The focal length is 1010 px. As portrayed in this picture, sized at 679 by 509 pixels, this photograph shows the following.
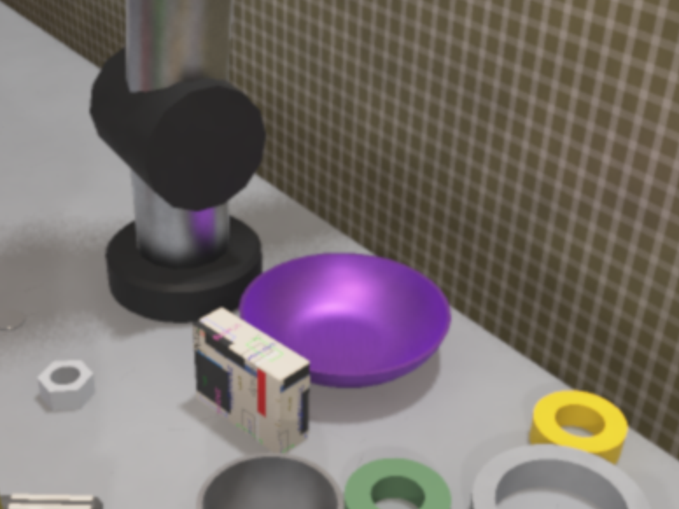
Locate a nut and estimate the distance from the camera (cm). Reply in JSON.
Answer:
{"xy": [67, 385], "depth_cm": 66.4}

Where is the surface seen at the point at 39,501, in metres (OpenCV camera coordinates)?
(-0.174, 0.143, 0.576)

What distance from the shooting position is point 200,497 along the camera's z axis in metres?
0.498

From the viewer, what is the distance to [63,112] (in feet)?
3.496

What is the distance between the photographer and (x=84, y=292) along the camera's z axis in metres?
0.786

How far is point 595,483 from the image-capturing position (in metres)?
0.608

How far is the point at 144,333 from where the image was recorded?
2.443ft

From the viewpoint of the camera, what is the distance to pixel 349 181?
38.36 inches

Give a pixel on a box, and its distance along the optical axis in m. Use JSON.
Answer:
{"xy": [252, 380], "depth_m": 0.625}

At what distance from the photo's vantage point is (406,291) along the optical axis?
0.761m

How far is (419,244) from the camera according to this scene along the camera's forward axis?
3.011ft
